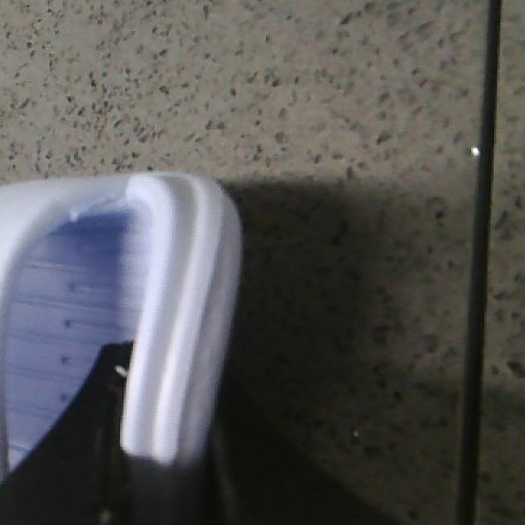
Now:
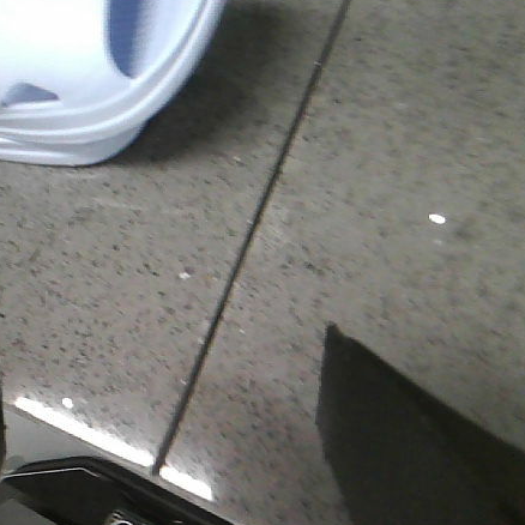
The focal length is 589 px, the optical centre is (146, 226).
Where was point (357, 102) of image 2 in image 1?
out of view
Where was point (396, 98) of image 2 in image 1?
out of view
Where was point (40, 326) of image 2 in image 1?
out of view
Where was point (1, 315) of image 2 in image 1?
out of view
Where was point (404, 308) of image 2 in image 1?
out of view
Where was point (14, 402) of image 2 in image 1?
out of view
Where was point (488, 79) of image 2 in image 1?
out of view
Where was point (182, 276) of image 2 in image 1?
out of view
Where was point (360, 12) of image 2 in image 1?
out of view
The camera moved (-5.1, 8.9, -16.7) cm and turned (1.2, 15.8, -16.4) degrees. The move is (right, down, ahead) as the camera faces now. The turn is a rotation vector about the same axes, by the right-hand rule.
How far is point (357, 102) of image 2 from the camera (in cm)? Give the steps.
In image 1: out of view, so can't triangulate
Depth ≈ 29.0 cm
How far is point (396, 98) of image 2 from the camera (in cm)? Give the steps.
In image 1: out of view, so can't triangulate
Depth ≈ 28.5 cm
